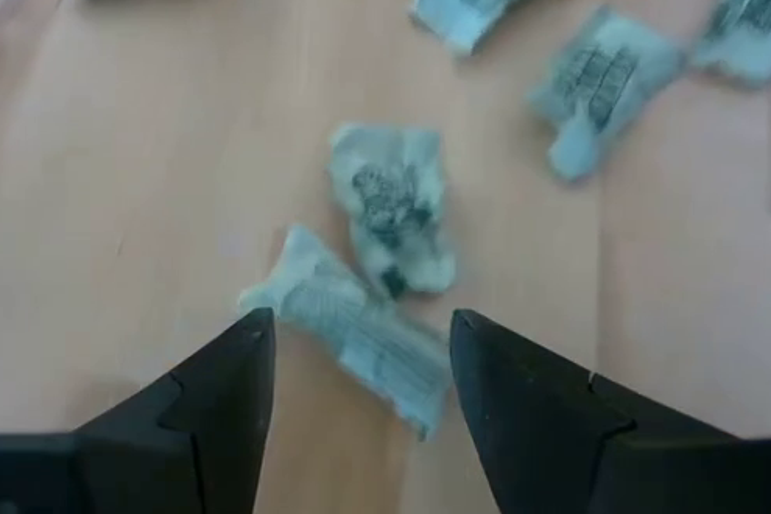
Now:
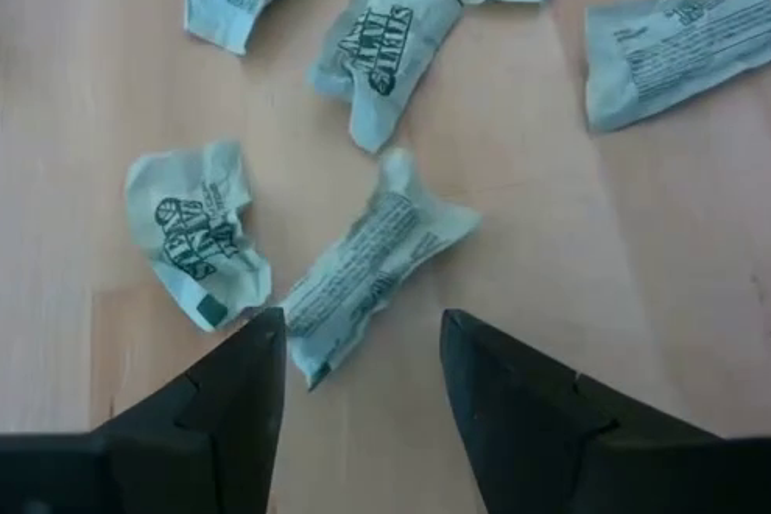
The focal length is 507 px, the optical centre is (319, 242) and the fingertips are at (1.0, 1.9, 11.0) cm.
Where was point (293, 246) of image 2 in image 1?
[474, 244]
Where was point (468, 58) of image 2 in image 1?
[677, 116]
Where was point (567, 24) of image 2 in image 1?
out of view
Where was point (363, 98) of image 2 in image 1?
[577, 129]
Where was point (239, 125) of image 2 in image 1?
[442, 118]
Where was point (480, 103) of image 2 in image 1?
[678, 162]
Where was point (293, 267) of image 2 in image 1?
[471, 263]
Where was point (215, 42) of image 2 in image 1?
[437, 32]
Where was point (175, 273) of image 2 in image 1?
[368, 237]
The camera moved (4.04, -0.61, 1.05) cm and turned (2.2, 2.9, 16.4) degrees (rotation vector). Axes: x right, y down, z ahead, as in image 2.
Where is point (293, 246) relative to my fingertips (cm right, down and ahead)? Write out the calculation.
In image 1: (474, 244)
Lens distortion: small
Without the rotation = (474, 244) rotated by (-2.2, -2.9, -16.4) degrees = (444, 223)
Parallax in x = 444 - 293 = 151 px
Pixels from centre = 444 - 319 = 125 px
Depth = (focal length * move right - pixels from centre * move ahead) / parallax = (507 * 4.04 - 125 * 1.05) / 151 = (2048.28 - 131.25) / 151 = 1917.03 / 151 = 12.7 cm
Right of the camera = (x - centre x) * depth / focal length = (293 - 319) * 12.7 / 507 = -0.7 cm
Down from the camera = (y - centre y) * depth / focal length = (246 - 242) * 12.7 / 507 = 0.1 cm
From the fingertips = (right, down, depth) - fingertips = (-0.7, 0.1, 12.7) - (1.0, 1.9, 11.0) = (-1.7, -1.8, 1.7) cm
Would the fingertips close on that exact spot? no
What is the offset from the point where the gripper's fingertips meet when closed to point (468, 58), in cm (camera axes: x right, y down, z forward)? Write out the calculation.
In image 1: (677, 116)
Lens distortion: small
Without the rotation = (677, 116) rotated by (-2.2, -2.9, -16.4) degrees = (592, 52)
Parallax in x = 592 - 468 = 124 px
Pixels from centre = 592 - 319 = 273 px
Depth = (focal length * move right - pixels from centre * move ahead) / parallax = (507 * 4.04 - 273 * 1.05) / 124 = (2048.28 - 286.65) / 124 = 1761.63 / 124 = 14.2 cm
Right of the camera = (x - centre x) * depth / focal length = (468 - 319) * 14.2 / 507 = 4.2 cm
Down from the camera = (y - centre y) * depth / focal length = (58 - 242) * 14.2 / 507 = -5.2 cm
From the fingertips = (right, down, depth) - fingertips = (4.2, -5.2, 14.2) - (1.0, 1.9, 11.0) = (3.2, -7.1, 3.2) cm
Would the fingertips close on that exact spot? no
